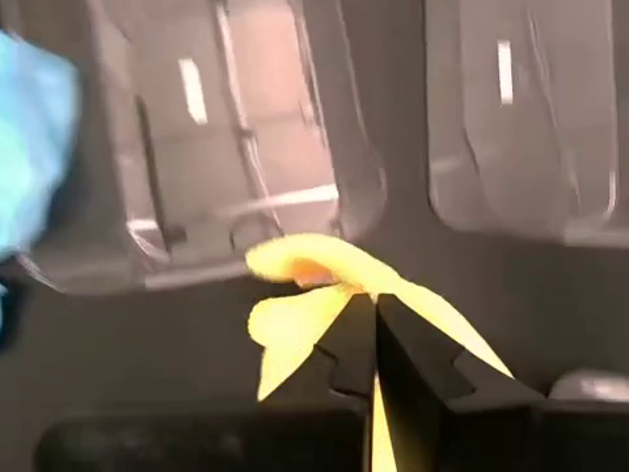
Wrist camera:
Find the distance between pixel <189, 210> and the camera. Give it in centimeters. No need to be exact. 31
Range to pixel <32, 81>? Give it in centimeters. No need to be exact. 29
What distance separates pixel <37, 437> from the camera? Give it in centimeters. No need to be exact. 29
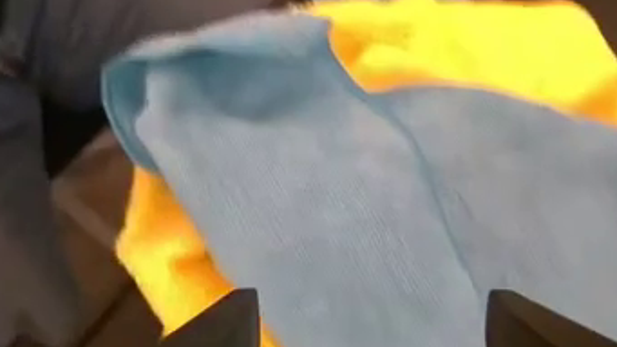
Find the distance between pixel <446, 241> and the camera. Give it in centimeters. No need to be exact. 22
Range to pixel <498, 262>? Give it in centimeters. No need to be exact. 24
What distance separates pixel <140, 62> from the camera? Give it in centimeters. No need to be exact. 25
